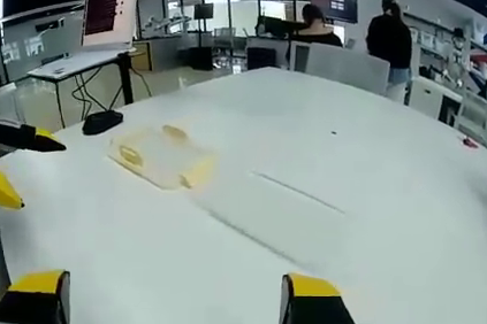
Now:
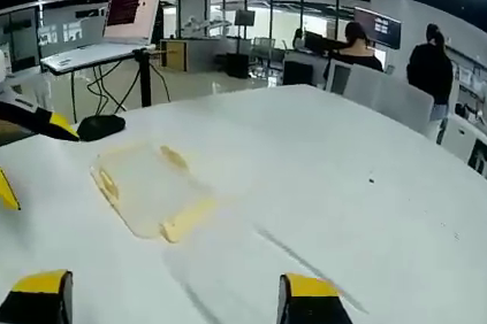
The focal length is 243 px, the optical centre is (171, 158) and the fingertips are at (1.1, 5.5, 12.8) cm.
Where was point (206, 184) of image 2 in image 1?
[207, 148]
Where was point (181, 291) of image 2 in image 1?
[208, 216]
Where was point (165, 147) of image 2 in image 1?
[167, 126]
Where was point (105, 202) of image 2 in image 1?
[128, 172]
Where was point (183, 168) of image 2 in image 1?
[185, 139]
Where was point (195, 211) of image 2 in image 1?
[203, 167]
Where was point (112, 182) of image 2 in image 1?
[135, 153]
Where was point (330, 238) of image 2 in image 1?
[312, 173]
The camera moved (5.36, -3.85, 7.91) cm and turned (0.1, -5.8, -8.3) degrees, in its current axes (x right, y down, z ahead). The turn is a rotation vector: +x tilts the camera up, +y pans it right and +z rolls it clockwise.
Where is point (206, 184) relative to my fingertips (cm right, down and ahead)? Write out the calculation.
Same point in image 1: (207, 148)
Lens distortion: small
With the camera's turn undone = (207, 148) rotated by (-0.1, 5.8, 8.3) degrees = (234, 155)
Parallax in y = 155 - 184 = -29 px
Pixels from centre = 155 - 158 = -3 px
Depth = (focal length · move down - pixels from centre · move ahead) / parallax = (243 · (-3.85) - (-3) · 7.91) / (-29) = (-935.55 - (-23.73)) / (-29) = -911.82 / (-29) = 31.4 cm
Right of the camera = (x - centre x) · depth / focal length = (206 - 171) · 31.4 / 243 = 4.5 cm
Down from the camera = (y - centre y) · depth / focal length = (184 - 158) · 31.4 / 243 = 3.4 cm
From the fingertips = (right, down, depth) - fingertips = (4.5, 3.4, 31.4) - (1.1, 5.5, 12.8) = (3.4, -2.1, 18.6) cm
Is that point where the fingertips would close? no
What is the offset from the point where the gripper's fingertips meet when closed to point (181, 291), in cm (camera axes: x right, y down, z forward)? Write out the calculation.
Same point in image 1: (208, 216)
Lens distortion: too large to triangulate
Depth ≈ 18.6 cm
Right of the camera ≈ 0.8 cm
Down from the camera ≈ 11.4 cm
From the fingertips = (right, down, depth) - fingertips = (0.8, 11.4, 18.6) - (1.1, 5.5, 12.8) = (-0.3, 5.9, 5.8) cm
Is that point where the fingertips would close? no
